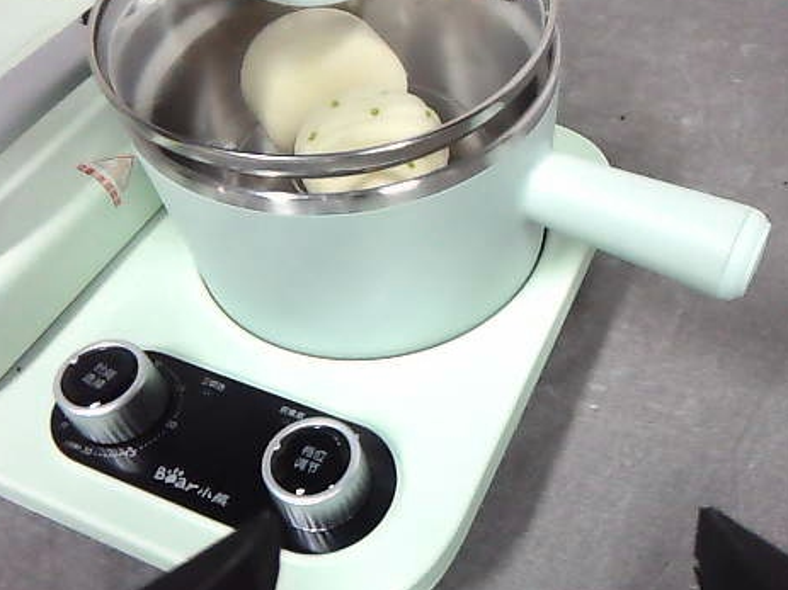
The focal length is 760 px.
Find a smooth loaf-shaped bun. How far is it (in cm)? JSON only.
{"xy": [310, 56], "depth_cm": 29.9}
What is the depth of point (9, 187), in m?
0.300
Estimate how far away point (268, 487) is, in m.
0.250
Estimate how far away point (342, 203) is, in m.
0.233
